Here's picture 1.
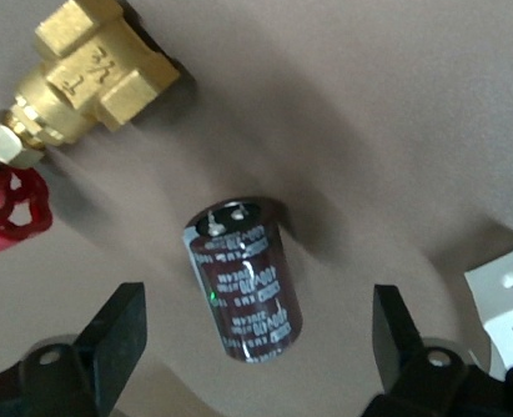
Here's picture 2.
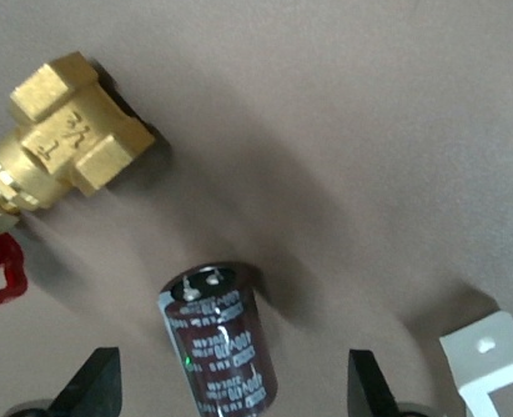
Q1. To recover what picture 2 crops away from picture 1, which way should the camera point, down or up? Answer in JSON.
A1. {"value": "down"}

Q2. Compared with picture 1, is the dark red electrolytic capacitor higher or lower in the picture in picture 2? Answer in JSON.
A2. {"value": "lower"}

